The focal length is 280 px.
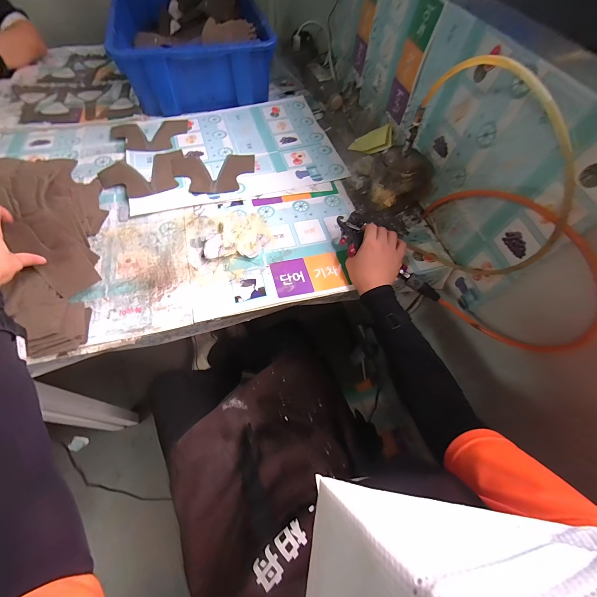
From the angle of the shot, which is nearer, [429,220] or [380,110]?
[429,220]

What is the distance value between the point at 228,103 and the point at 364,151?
1.440 ft

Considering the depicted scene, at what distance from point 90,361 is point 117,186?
64.6cm

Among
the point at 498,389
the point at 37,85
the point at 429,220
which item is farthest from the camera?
the point at 37,85

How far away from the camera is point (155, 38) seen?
847 millimetres

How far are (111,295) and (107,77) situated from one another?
2.829 ft

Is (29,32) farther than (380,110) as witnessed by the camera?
Yes

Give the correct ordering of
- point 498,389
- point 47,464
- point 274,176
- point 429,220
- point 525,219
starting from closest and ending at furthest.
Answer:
point 47,464 < point 525,219 < point 498,389 < point 429,220 < point 274,176

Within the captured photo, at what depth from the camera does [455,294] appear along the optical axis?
0.58 meters

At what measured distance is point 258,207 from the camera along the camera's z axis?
63.5 cm

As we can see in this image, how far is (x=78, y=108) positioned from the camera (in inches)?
31.73

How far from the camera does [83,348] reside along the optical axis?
1.493 feet

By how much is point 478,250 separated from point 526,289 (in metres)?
0.11

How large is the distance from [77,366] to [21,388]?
77.0 cm

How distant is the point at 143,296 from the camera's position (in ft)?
1.67

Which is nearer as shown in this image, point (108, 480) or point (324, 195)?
point (324, 195)

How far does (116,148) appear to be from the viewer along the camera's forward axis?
0.72m

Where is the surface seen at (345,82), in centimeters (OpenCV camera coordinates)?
(14.4, -66.4, 85.0)

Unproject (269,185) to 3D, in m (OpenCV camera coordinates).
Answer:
(-0.070, -0.274, 0.668)

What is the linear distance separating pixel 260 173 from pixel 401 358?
0.54 meters

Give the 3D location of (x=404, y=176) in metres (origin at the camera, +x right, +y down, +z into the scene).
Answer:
(0.206, -0.236, 0.537)

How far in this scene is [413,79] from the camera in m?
0.59

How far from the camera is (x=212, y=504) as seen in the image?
49.5 centimetres
